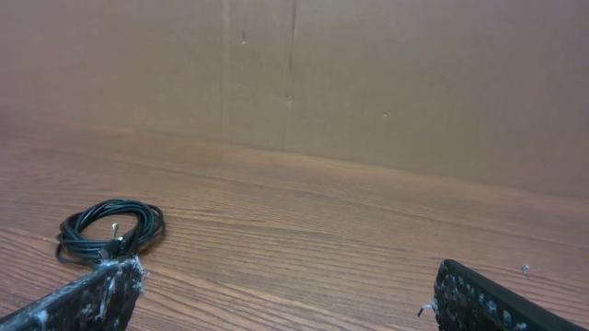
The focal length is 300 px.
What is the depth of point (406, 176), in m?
0.584
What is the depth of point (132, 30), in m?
0.634
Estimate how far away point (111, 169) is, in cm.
53.3
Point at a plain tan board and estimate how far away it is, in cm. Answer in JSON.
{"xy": [259, 18], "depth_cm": 56.8}
